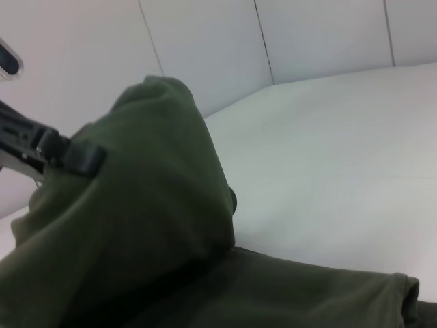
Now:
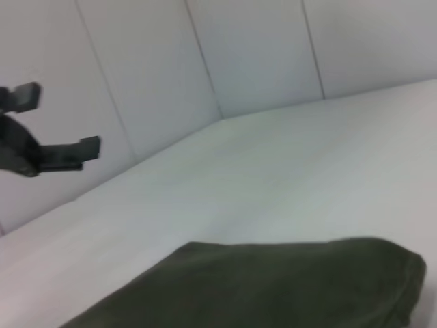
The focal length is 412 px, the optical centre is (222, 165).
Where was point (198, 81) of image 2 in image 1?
[250, 42]
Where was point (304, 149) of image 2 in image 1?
[371, 126]
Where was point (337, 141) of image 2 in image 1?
[413, 119]
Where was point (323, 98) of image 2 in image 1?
[393, 65]
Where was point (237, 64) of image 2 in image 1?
[296, 24]
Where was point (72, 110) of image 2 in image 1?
[117, 69]
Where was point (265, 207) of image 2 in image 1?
[325, 195]
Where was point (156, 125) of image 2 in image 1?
[203, 89]
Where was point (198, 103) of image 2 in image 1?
[249, 66]
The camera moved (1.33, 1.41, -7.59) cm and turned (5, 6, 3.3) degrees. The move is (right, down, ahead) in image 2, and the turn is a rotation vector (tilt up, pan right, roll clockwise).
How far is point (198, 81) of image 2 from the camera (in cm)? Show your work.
Match in image 1: (250, 42)
Lens distortion: small
With the camera's turn undone = (250, 42) rotated by (-5, -6, -3.3) degrees = (201, 80)
Parallax in x = 201 - 198 = 3 px, too small to triangulate
Estimated depth ~ 132.1 cm
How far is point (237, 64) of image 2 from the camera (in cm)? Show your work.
Match in image 1: (296, 24)
Lens distortion: small
With the camera's turn undone = (296, 24) rotated by (-5, -6, -3.3) degrees = (244, 62)
Parallax in x = 244 - 237 = 7 px, too small to triangulate
Estimated depth ~ 125.1 cm
